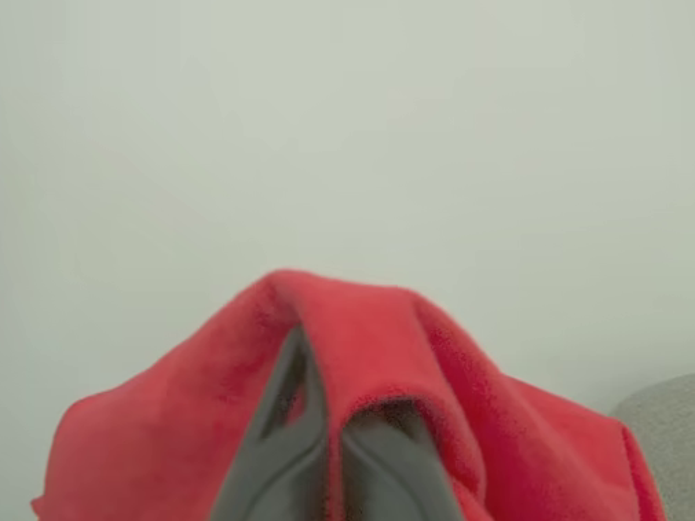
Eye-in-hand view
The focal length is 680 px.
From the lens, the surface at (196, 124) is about 22.2 inches away.
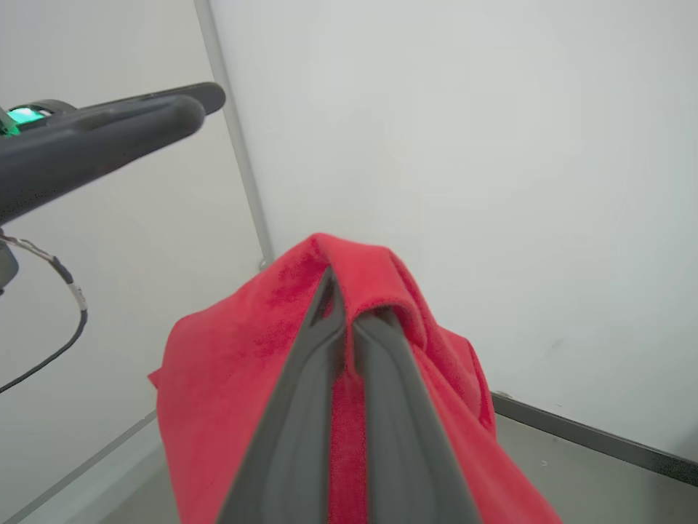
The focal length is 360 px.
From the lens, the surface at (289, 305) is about 4.5 inches away.
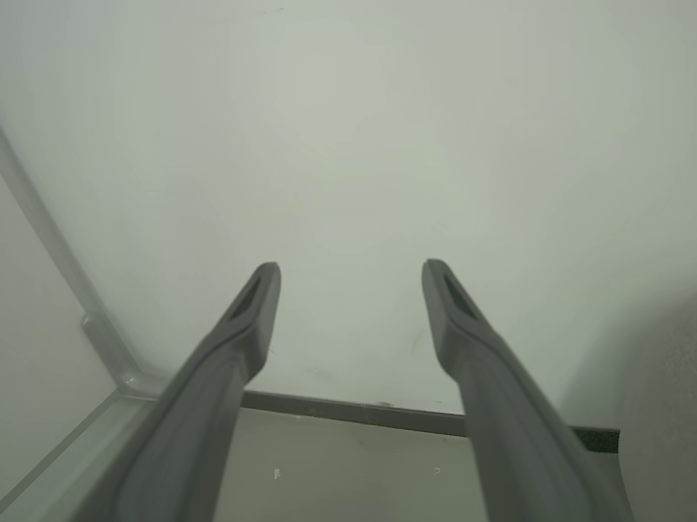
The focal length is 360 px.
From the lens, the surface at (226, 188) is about 18.6 inches away.
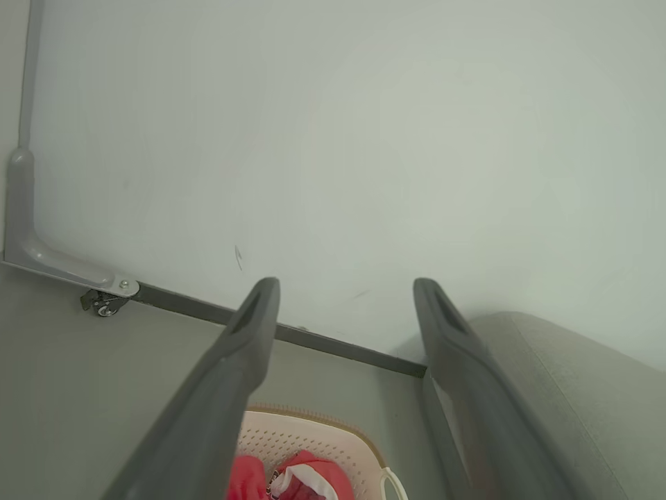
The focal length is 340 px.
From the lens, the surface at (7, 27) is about 14.7 inches away.
